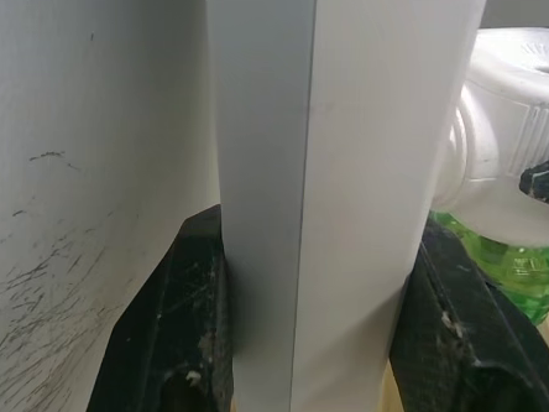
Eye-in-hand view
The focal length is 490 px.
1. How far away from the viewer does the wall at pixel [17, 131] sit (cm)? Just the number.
8.5
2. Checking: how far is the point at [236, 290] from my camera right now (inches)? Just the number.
2.9
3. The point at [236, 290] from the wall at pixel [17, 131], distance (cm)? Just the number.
4.9
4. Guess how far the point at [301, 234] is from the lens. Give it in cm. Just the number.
6.4
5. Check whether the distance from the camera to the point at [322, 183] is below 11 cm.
Yep.
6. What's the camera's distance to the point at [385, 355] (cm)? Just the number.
8.4
